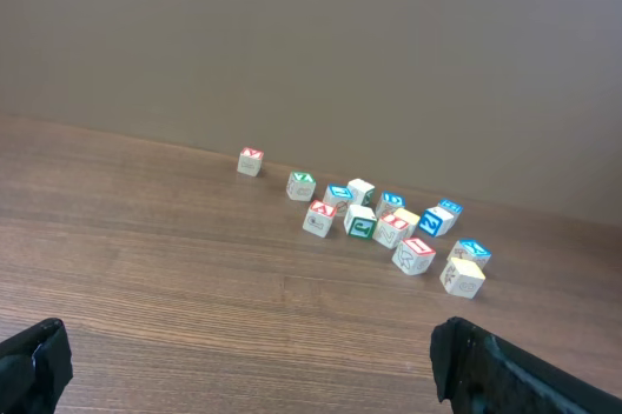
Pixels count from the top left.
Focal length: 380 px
To fit around the cube at [415, 254], the fingers should spread 4 cm.
